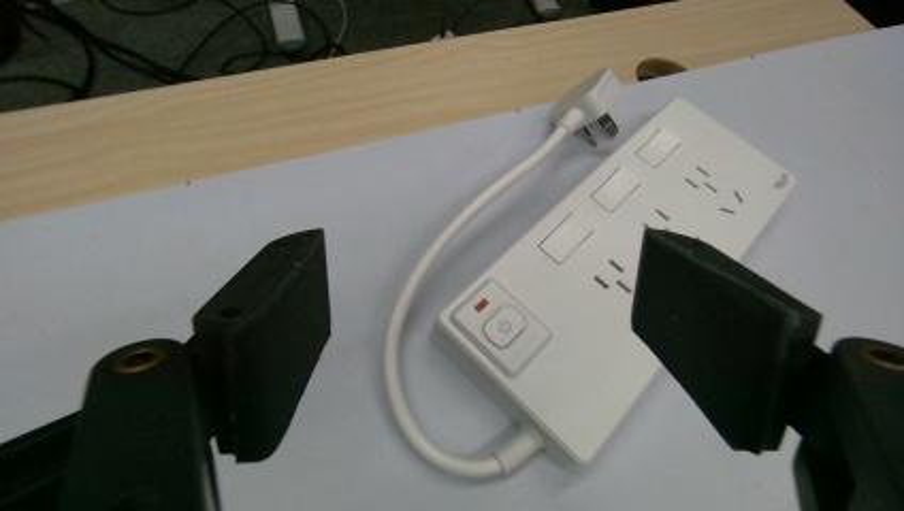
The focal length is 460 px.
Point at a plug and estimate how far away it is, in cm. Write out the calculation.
Pixel: (589, 101)
Edges: (575, 130), (619, 87)
Apparent span = √((619 − 575)² + (130 − 87)²) = 62 px
Physical span ≈ 3.7 cm
Depth = focal length × physical span / apparent span = 460 × 3.7 / 62 = 27.5 cm
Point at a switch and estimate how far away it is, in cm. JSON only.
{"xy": [664, 143], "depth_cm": 26.1}
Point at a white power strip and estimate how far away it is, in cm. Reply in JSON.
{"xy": [536, 333], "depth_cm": 20.0}
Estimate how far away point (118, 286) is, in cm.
21.4
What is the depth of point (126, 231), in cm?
22.7
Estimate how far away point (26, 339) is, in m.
0.198
